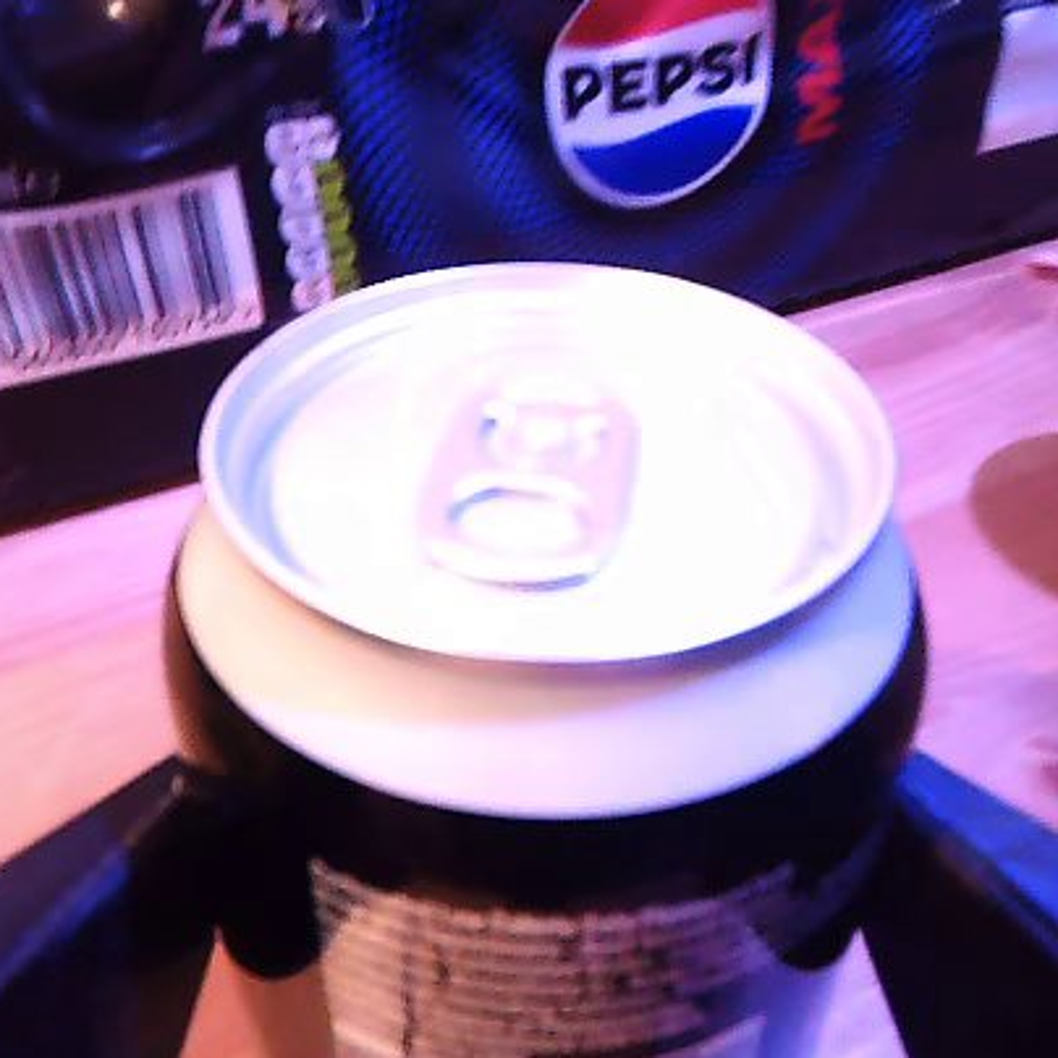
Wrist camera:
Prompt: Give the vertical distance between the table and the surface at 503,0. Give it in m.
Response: 0.094 m.

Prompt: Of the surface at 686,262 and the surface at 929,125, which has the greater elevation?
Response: The surface at 929,125.

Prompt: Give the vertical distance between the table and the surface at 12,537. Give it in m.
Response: 0.000 m.

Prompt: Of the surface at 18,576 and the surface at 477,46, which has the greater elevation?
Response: The surface at 477,46.

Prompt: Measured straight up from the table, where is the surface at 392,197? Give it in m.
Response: 0.059 m.

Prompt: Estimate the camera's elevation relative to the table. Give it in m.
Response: 0.172 m.

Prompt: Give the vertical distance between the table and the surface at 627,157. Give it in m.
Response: 0.056 m.

